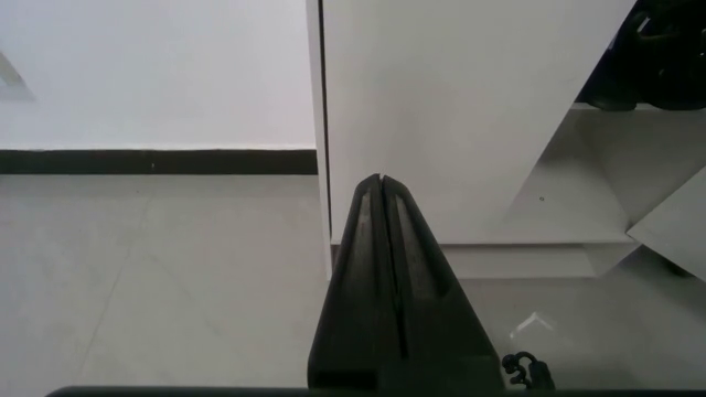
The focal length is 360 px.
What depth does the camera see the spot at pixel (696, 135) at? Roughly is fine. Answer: It's about 0.40m away.
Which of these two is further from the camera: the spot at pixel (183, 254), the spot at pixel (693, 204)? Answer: The spot at pixel (183, 254), by depth.
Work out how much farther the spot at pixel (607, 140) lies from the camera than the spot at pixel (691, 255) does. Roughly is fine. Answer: Just about 0.10m.
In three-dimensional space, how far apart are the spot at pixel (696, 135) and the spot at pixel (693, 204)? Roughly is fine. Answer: Around 0.08m.
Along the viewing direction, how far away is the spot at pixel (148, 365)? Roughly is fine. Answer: 0.50m from the camera.
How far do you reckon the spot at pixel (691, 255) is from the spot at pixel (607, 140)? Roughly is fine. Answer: About 0.19m, straight-line.
